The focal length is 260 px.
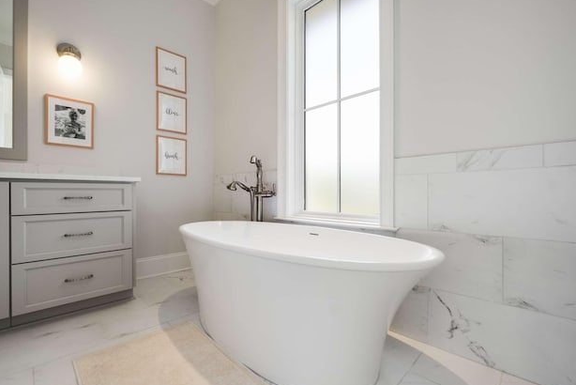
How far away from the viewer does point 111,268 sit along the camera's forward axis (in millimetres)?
1615

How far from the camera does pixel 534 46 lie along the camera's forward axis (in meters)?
1.03

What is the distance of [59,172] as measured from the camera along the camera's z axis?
6.04 feet

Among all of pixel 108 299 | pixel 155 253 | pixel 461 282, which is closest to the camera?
pixel 461 282

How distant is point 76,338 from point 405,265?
1597 mm

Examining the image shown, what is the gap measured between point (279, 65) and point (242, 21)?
30.3 inches

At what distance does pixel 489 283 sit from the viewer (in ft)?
3.64

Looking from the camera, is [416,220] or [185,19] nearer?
[416,220]

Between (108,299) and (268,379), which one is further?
(108,299)

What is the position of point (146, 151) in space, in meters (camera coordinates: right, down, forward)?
(-1.26, -0.36, 2.27)

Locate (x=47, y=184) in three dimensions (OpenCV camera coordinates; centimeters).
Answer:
(-134, -4, 141)

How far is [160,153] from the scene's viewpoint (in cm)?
234

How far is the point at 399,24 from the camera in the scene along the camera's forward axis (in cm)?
139

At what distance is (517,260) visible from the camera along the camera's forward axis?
105 cm

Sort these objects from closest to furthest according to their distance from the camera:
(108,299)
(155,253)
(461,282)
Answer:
(461,282)
(108,299)
(155,253)

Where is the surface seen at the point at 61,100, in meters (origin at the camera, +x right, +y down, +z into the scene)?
(-1.66, -0.67, 1.85)

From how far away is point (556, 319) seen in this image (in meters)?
0.97

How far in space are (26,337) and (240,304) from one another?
3.87 feet

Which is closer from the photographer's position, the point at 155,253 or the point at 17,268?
the point at 17,268

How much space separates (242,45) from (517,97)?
2147mm

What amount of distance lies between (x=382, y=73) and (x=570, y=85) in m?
0.76

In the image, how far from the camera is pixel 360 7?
5.69 ft

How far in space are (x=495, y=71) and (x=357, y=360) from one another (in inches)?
50.9
